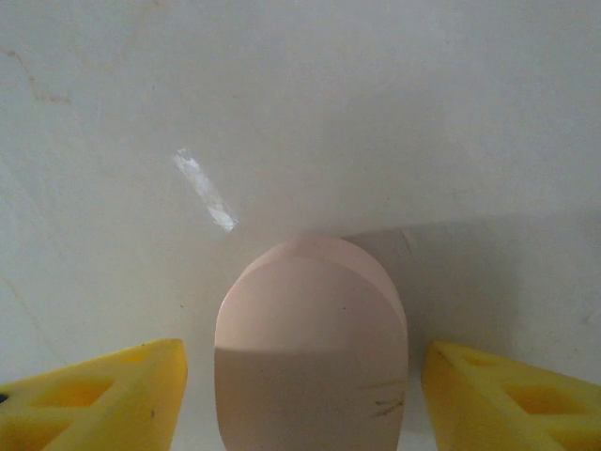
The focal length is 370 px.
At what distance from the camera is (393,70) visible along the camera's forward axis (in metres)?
0.081

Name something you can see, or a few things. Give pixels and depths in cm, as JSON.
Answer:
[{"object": "pale pink pebble-shaped charging case", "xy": [310, 348], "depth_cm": 7.9}]

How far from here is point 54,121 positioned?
100 mm

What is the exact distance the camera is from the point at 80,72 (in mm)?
96

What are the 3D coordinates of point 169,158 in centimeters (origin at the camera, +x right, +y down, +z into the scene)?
(-3.4, -1.8, 9.6)

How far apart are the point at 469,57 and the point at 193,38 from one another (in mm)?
63

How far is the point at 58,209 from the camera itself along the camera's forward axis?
0.349 feet

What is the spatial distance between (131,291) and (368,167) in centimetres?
7.6

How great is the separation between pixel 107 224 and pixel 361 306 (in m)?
0.075

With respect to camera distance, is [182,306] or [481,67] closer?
[481,67]

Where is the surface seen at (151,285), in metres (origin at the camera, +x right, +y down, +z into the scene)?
(-0.042, 0.017, 0.106)

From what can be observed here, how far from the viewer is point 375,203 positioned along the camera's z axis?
0.290 feet

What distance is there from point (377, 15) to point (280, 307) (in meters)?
0.066

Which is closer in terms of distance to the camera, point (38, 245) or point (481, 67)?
point (481, 67)

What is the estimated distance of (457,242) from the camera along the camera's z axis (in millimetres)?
87

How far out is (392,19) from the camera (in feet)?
0.259

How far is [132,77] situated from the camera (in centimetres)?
9.3
